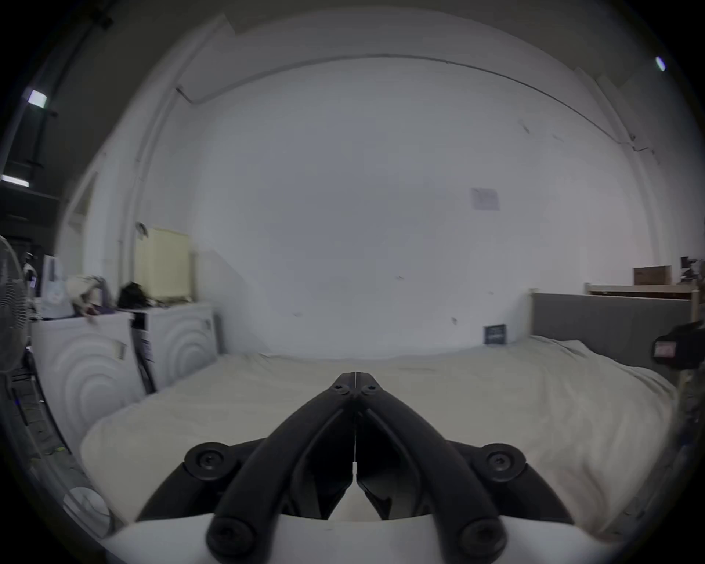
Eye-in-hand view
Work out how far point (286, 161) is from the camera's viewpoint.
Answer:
51.9 inches
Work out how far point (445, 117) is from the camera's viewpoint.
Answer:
47.9 inches
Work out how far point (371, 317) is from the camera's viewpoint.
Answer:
48.9 inches
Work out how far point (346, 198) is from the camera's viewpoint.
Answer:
50.2 inches
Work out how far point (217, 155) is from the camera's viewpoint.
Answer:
54.6 inches
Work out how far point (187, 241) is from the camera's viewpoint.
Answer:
47.6 inches
